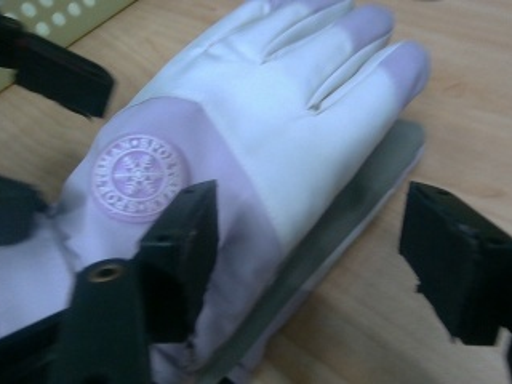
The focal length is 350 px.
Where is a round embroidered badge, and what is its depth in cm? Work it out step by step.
Pixel: (138, 180)
Opposite edges: (105, 208), (168, 145)
Span in pixels = sqrt((168 - 105)^2 + (208 - 145)^2) = 89 px
Real span: about 2.7 cm
Distance from the camera = focal length * real span / span in pixels = 350 * 2.7 / 89 = 10.6 cm
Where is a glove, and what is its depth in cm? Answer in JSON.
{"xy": [263, 116], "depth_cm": 11.9}
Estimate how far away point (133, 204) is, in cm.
10.2
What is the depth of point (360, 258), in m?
0.161
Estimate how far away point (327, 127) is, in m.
0.116
